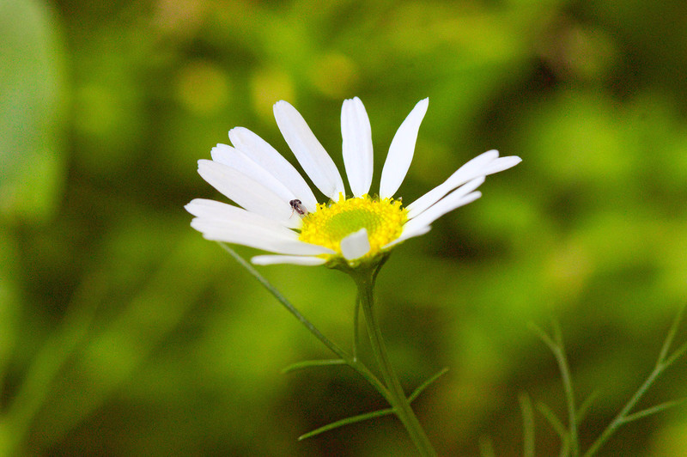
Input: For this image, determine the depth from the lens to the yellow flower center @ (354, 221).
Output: 11.3 cm.
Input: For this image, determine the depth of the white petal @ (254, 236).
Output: 9.9 cm.
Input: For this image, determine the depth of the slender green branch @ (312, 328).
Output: 9.8 cm.
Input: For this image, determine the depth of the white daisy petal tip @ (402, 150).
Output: 11.7 cm.
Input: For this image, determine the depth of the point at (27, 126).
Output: 15.5 cm.
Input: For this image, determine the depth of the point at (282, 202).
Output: 11.6 cm.
